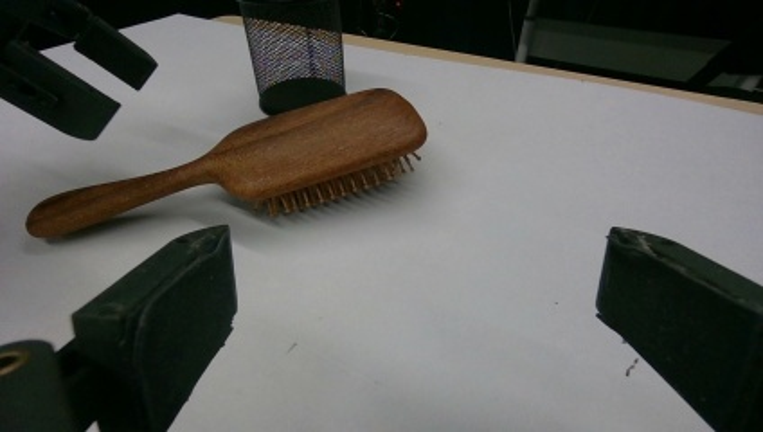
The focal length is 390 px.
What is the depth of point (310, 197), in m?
0.24
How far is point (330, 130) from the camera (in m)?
0.24
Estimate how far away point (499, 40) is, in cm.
177.4
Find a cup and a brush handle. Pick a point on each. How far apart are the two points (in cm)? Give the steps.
Cup: at (292, 27), depth ≈ 29.4 cm
Brush handle: at (80, 207), depth ≈ 22.0 cm
Offset across the image ≈ 17.2 cm
Depth offset = 29.4 - 22.0 = 7.4 cm
Distance = sqrt(offset across the image^2 + depth offset^2) = sqrt(17.2^2 + 7.4^2) = 18.7 cm
